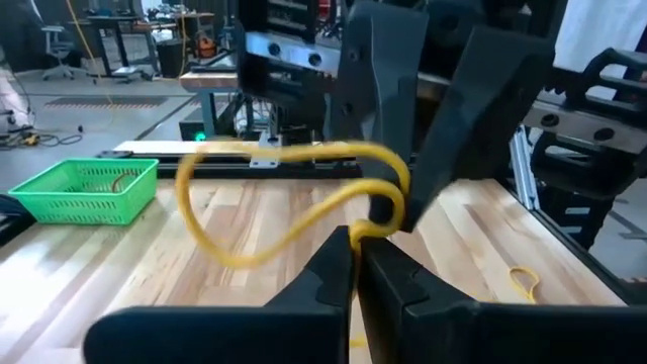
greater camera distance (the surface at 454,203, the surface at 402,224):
the surface at 454,203
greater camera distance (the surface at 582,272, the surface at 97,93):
the surface at 97,93
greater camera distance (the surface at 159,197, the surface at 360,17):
the surface at 159,197
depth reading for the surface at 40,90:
449.4cm
